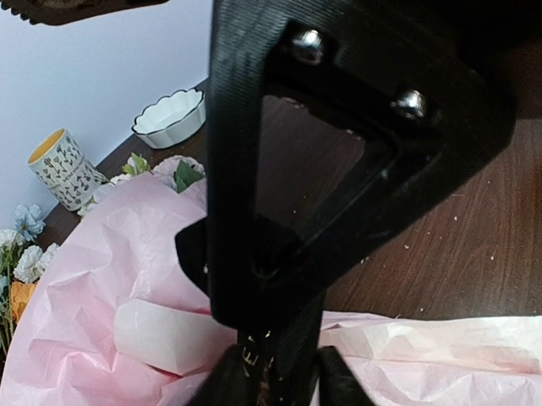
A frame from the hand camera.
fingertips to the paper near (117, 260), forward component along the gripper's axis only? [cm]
6.2 cm
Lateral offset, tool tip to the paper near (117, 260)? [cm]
left: 9.8 cm
